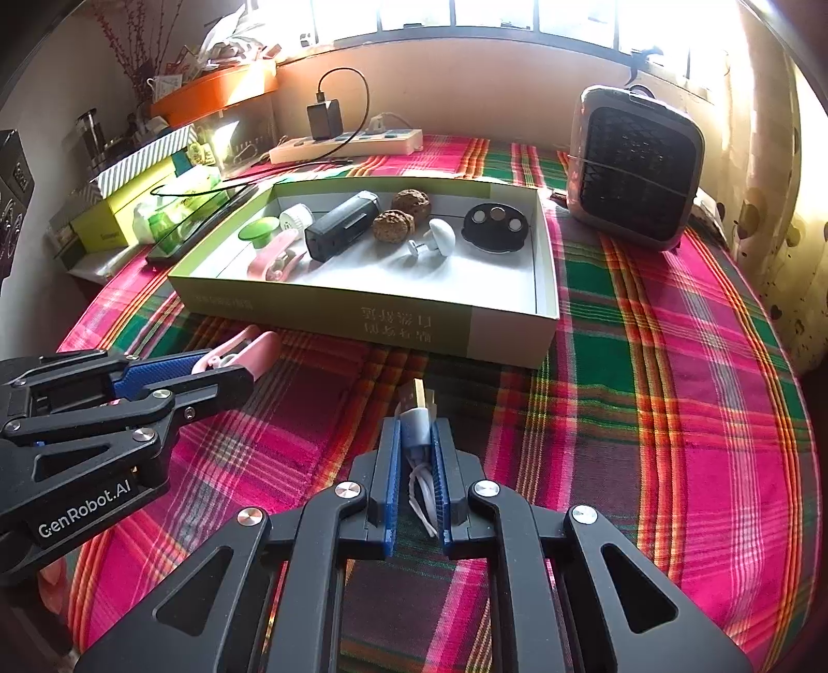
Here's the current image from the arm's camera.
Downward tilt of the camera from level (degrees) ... 48
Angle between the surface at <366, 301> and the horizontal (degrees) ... 87
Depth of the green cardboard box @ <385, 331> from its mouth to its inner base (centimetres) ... 4
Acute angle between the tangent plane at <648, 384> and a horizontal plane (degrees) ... 0
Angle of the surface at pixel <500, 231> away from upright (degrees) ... 59
